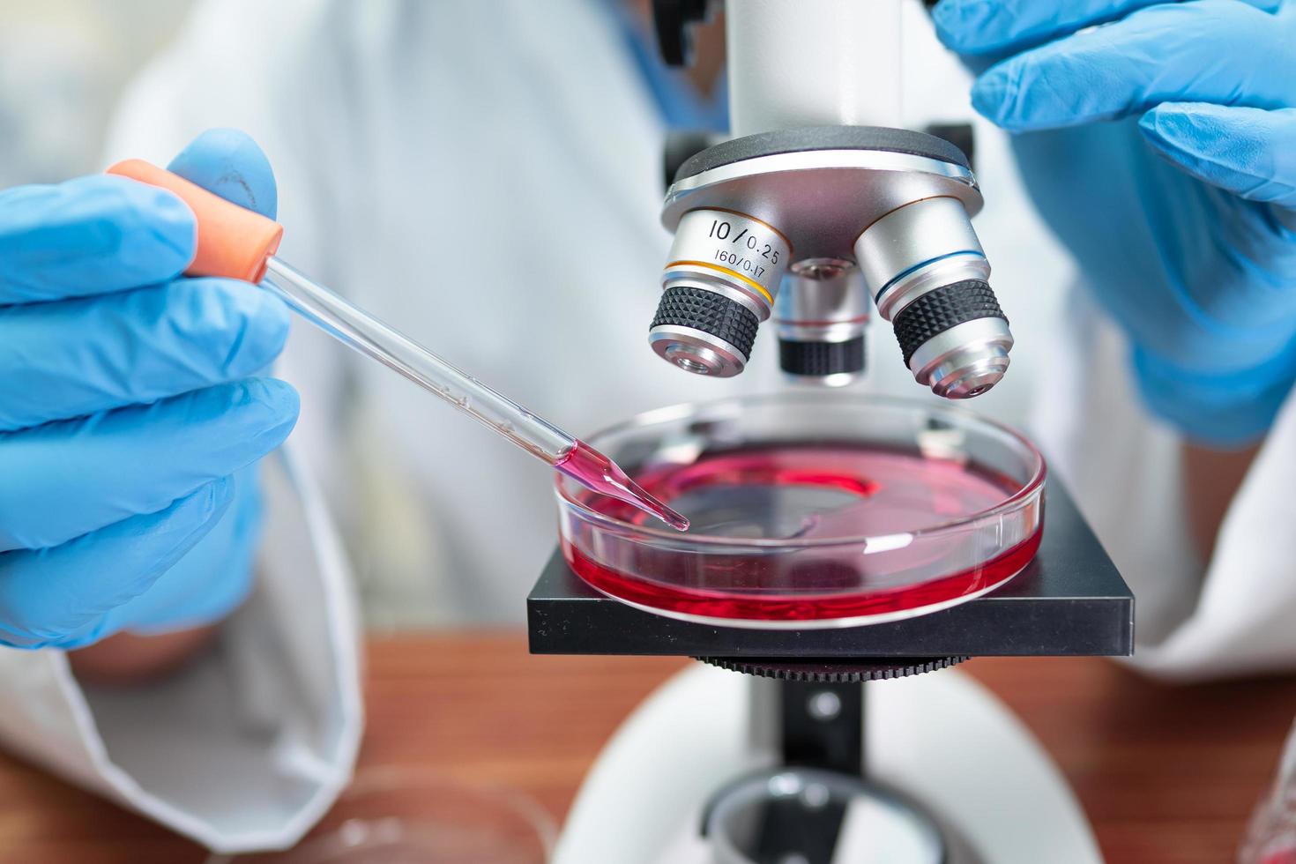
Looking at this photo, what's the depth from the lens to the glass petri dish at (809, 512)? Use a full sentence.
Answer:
Seen from the camera, the glass petri dish at (809, 512) lies at a depth of 317 mm.
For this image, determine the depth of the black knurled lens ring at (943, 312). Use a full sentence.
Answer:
The black knurled lens ring at (943, 312) has a depth from the camera of 256 mm.
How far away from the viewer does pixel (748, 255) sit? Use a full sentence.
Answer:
From the viewpoint of this photo, pixel (748, 255) is 263 mm away.
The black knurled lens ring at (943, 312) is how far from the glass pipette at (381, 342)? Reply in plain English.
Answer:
Straight-line distance, the glass pipette at (381, 342) to the black knurled lens ring at (943, 312): 105 mm.
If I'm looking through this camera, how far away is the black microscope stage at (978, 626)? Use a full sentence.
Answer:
Relative to the camera, the black microscope stage at (978, 626) sits at a depth of 276 mm.
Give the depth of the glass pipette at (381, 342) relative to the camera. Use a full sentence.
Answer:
The distance from the camera to the glass pipette at (381, 342) is 293 mm.
